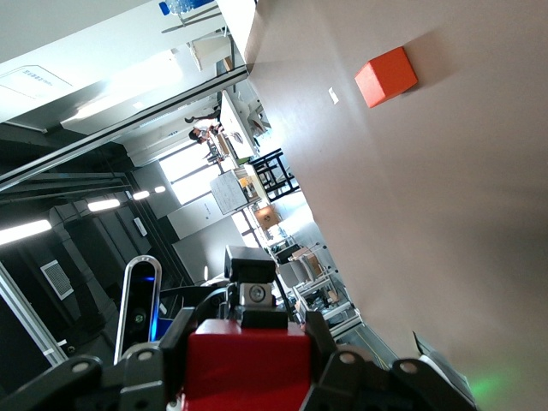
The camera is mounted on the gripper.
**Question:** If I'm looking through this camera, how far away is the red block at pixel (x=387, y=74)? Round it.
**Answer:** 16in.

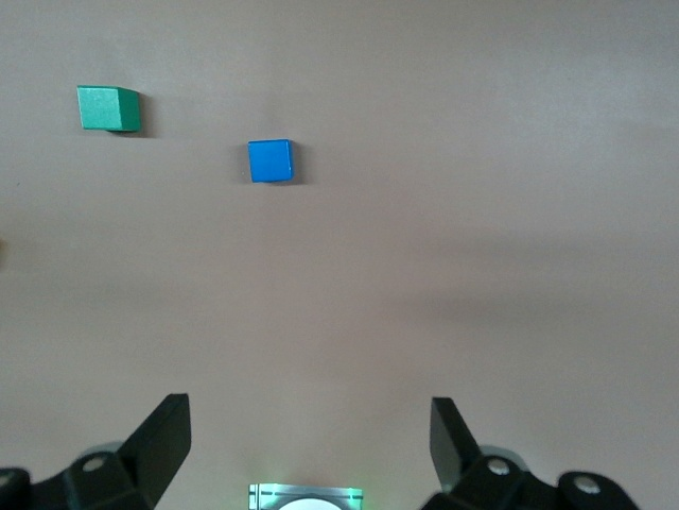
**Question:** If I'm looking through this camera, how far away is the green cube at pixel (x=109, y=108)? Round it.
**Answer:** 19in.

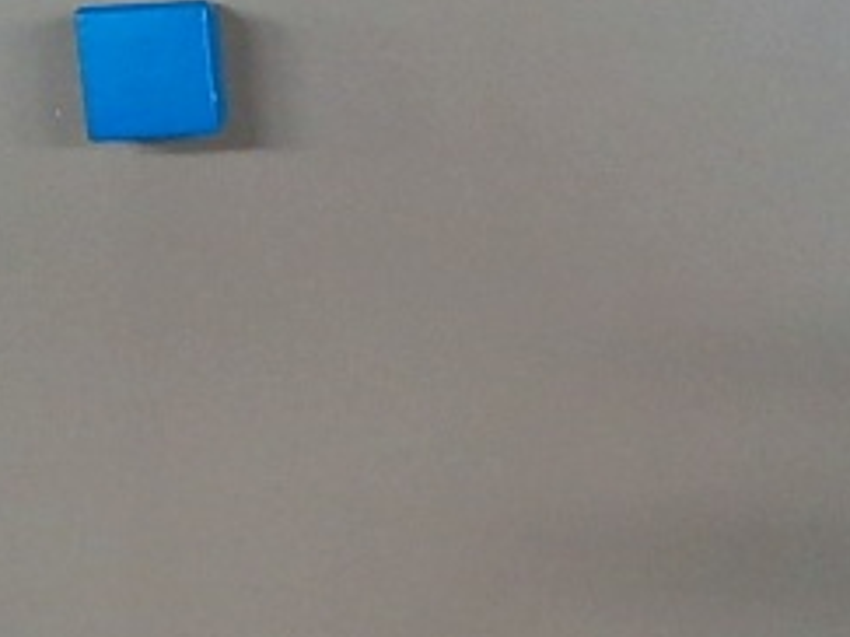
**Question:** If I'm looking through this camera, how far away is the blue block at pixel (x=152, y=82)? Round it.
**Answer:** 20in.

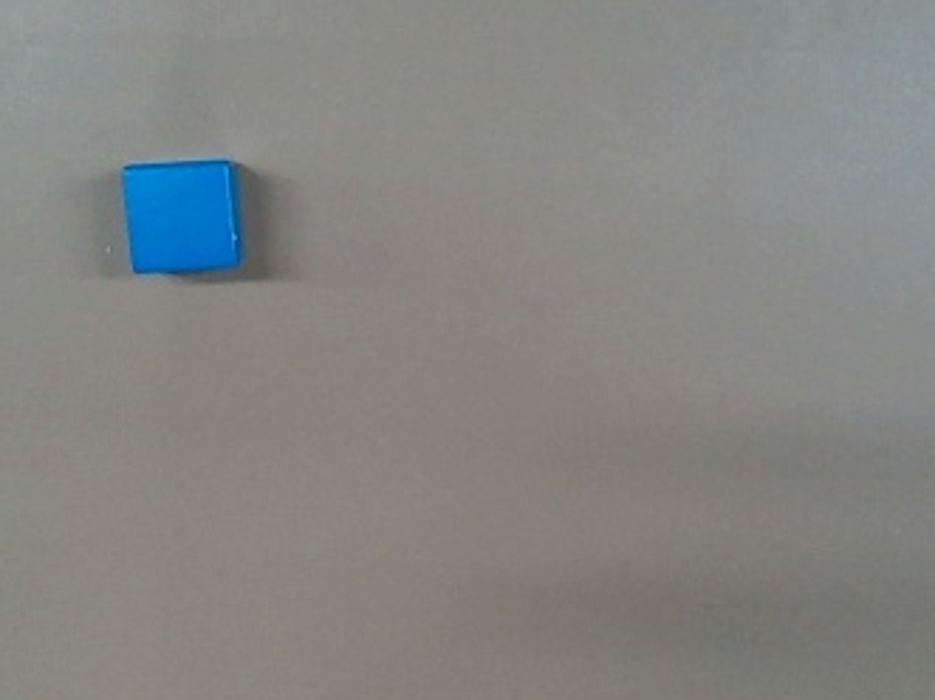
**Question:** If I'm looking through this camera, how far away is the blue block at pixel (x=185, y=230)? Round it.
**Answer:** 20in.

